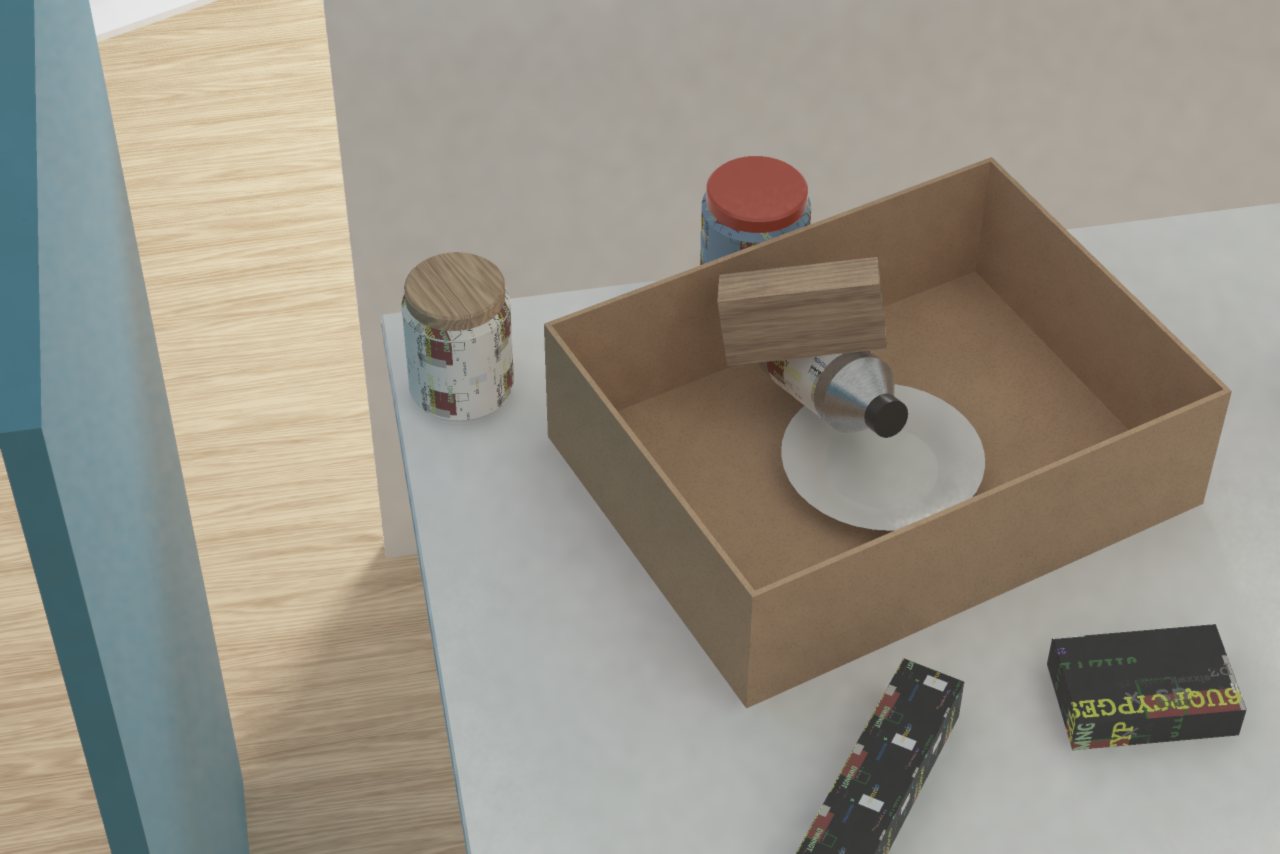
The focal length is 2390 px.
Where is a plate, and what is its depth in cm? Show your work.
Pixel: (886, 467)
Opposite edges: (791, 482), (978, 437)
Size in pixels = √((978 - 791)² + (482 - 437)²) = 192 px
Real size ≈ 15.1 cm
Depth = focal length × real size / size in pixels = 2390 × 15.1 / 192 = 188.0 cm
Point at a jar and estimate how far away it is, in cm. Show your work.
Pixel: (458, 336)
Opposite edges: (451, 252), (466, 419)
Size in pixels = √((466 - 451)² + (419 - 252)²) = 168 px
Real size ≈ 13.0 cm
Depth = focal length × real size / size in pixels = 2390 × 13.0 / 168 = 184.9 cm
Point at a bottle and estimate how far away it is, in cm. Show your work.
Pixel: (844, 390)
Opposite edges: (829, 355), (837, 430)
Size in pixels = √((837 - 829)² + (430 - 355)²) = 75 px
Real size ≈ 5.6 cm
Depth = focal length × real size / size in pixels = 2390 × 5.6 / 75 = 178.5 cm
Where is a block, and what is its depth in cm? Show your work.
Pixel: (802, 311)
Opposite edges: (720, 320), (882, 302)
Size in pixels = √((882 - 720)² + (320 - 302)²) = 163 px
Real size ≈ 12.0 cm
Depth = focal length × real size / size in pixels = 2390 × 12.0 / 163 = 176.0 cm
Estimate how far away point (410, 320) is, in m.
1.798
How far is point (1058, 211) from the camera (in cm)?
238.3
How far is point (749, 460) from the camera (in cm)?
182.2
